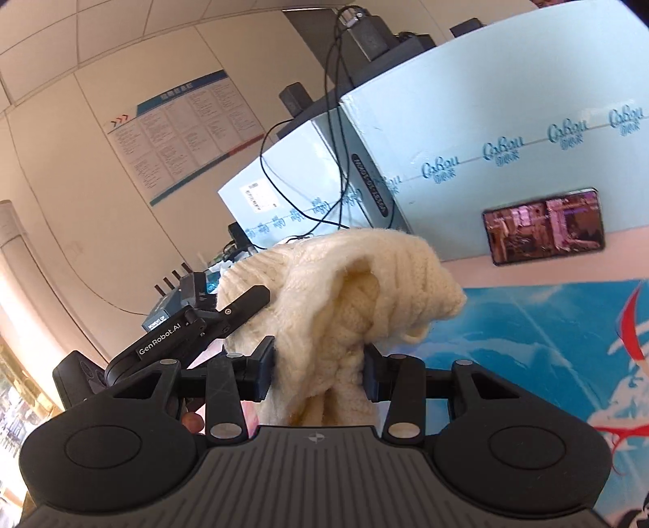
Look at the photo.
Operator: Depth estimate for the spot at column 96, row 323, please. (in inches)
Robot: About 63.3 in from the camera.
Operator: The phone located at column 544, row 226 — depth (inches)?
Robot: That's 11.1 in.
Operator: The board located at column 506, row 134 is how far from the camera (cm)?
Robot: Approximately 26.5 cm.
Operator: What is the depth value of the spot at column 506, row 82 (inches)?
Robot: Somewhere near 9.0 in.
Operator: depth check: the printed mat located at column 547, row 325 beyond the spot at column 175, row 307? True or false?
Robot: False
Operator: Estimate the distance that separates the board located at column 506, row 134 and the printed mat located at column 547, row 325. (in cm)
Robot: The distance is about 21.0 cm.
